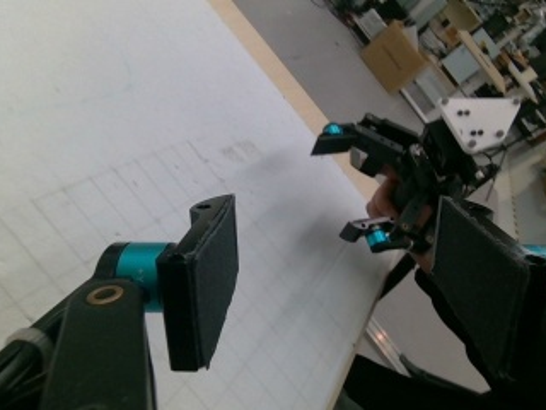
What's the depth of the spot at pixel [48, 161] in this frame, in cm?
About 24.8 centimeters.
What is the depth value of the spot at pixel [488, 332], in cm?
About 7.3 centimeters.
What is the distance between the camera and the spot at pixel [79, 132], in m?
About 0.273 meters.
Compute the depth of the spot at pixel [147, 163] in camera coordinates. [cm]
About 29.8 centimeters.
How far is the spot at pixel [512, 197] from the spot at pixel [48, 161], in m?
About 5.072 meters.
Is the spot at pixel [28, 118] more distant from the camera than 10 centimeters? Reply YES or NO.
YES.
